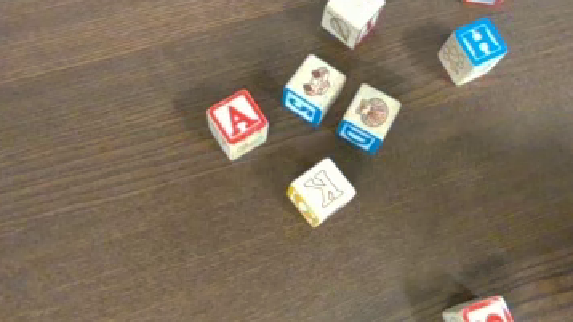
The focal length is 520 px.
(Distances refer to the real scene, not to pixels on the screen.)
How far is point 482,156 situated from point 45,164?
30.9 cm

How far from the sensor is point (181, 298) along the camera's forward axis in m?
0.330

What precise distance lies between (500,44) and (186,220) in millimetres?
253

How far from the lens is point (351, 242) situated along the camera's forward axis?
0.352m

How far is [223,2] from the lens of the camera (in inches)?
15.95

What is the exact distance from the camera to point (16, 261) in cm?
32.9

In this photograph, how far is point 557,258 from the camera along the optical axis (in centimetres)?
35.9

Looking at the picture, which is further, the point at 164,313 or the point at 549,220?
the point at 549,220

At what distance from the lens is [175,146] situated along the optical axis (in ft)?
1.194

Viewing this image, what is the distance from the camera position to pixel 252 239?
347mm

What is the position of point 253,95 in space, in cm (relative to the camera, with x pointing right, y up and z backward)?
(-2.4, 4.7, -38.2)

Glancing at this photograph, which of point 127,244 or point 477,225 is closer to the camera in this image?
point 127,244

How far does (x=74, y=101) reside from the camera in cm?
36.9

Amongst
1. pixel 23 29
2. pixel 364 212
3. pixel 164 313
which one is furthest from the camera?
pixel 23 29

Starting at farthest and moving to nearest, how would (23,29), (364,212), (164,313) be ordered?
(23,29) > (364,212) > (164,313)

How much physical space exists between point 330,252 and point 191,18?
20.3 centimetres

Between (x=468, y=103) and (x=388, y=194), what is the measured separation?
0.098 m

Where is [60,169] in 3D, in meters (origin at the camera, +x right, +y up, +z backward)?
(-0.154, -0.006, -0.352)

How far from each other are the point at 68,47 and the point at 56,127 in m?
0.063

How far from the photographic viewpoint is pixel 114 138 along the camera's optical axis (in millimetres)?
362

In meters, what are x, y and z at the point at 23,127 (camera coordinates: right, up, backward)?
(-0.182, 0.023, -0.360)

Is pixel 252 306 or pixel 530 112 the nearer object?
pixel 252 306

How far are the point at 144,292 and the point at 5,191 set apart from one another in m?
0.117
